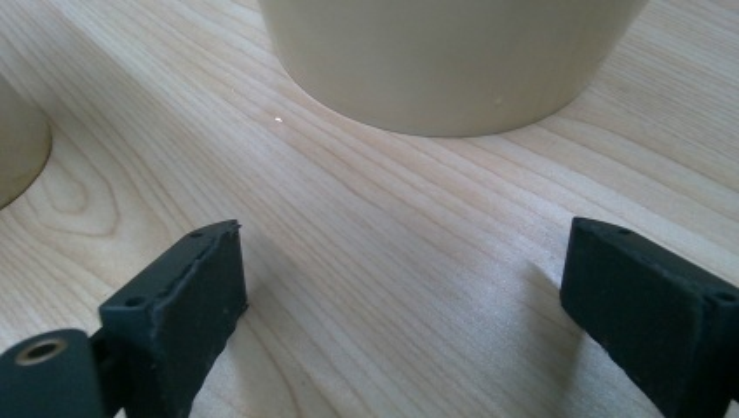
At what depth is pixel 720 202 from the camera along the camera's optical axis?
0.370 ft

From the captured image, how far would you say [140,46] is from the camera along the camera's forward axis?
5.80 inches

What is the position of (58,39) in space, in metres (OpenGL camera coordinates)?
(-0.123, 0.067, -0.149)

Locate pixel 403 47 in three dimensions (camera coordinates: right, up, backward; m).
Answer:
(0.009, 0.041, -0.096)

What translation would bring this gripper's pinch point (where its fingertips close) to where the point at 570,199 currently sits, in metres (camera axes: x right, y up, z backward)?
(0.052, 0.009, -0.001)

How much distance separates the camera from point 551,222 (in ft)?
0.36

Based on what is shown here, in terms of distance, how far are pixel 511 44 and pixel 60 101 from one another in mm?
150

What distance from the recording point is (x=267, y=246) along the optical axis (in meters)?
0.11

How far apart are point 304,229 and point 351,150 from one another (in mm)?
31

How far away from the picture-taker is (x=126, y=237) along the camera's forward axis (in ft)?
0.35

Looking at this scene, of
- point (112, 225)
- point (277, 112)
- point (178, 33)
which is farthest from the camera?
point (178, 33)

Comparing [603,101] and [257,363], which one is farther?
[603,101]

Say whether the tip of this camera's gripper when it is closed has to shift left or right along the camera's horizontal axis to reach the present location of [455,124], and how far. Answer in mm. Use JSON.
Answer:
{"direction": "right", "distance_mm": 18}

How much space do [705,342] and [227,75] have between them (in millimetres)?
148

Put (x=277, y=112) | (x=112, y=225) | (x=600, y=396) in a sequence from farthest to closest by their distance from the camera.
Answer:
(x=277, y=112) → (x=112, y=225) → (x=600, y=396)

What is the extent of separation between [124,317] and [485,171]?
0.10 metres

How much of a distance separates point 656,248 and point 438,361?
5.2cm

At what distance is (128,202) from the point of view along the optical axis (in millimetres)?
114

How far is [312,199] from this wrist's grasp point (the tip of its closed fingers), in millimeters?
27

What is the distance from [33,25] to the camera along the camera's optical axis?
153 mm

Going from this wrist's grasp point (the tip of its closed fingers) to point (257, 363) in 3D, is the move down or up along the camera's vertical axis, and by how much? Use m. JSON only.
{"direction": "down", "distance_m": 0.031}

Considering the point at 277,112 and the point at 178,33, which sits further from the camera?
the point at 178,33

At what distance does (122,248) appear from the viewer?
107 mm

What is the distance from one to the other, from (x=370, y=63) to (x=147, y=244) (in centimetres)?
8.1

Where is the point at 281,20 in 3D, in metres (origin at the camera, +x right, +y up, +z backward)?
(-0.027, 0.057, -0.115)

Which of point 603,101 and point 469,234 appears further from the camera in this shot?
point 603,101

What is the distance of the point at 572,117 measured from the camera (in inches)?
5.08
